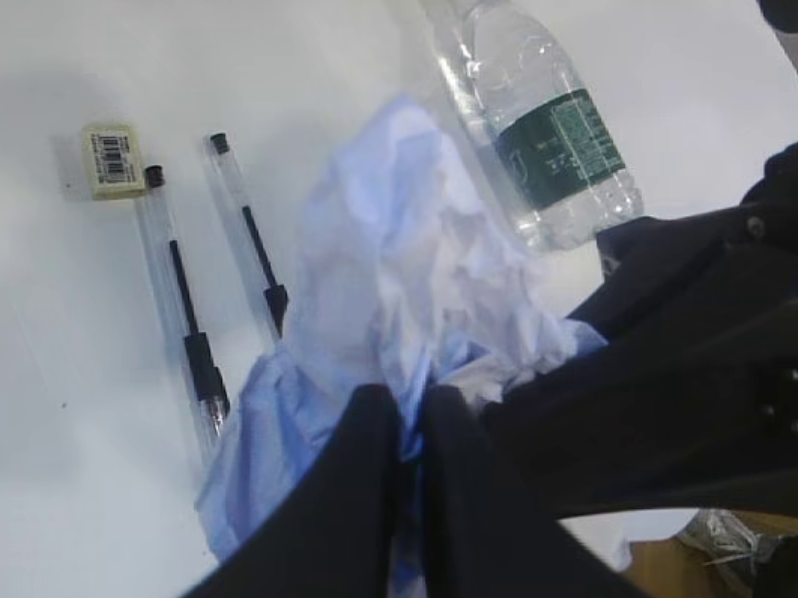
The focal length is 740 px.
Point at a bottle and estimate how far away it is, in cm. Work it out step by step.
Pixel: (559, 155)
Edge pixels: (490, 127), (581, 81)
Apparent span = √((581 - 490)² + (127 - 81)²) = 102 px
Physical span ≈ 6.1 cm
Depth = focal length · physical span / apparent span = 740 · 6.1 / 102 = 44.3 cm
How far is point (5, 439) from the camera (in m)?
0.294
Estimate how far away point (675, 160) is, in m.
0.547
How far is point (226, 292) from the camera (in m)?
0.354
